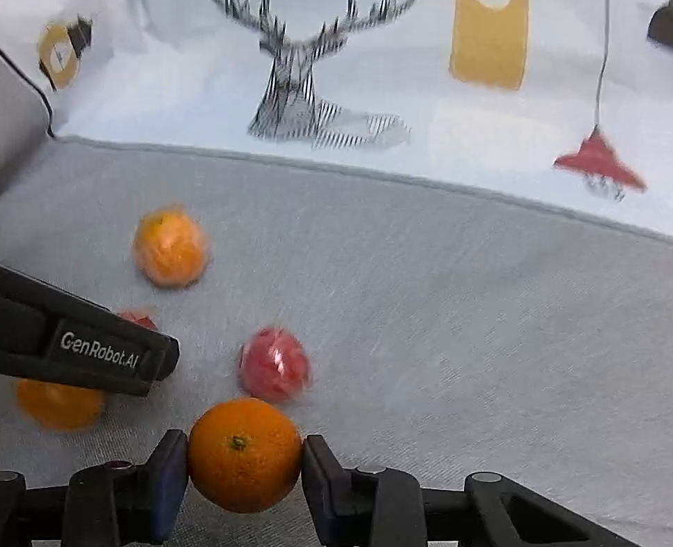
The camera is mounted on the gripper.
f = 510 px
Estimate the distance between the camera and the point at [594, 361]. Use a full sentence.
In camera coordinates, the point at [594, 361] has a depth of 9.5 in.
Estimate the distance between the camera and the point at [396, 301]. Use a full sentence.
In camera coordinates, the point at [396, 301] has a depth of 10.6 in.
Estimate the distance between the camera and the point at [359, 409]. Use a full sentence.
In camera coordinates, the point at [359, 409] has a depth of 8.8 in.
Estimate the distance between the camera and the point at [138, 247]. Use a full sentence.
In camera coordinates, the point at [138, 247] has a depth of 10.1 in.
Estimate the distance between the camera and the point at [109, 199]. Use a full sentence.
In camera coordinates, the point at [109, 199] has a depth of 12.8 in.
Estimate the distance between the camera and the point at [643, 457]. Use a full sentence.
In camera coordinates, the point at [643, 457] has a depth of 8.0 in.
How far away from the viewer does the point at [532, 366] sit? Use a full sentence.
The point at [532, 366] sits 9.4 in from the camera.
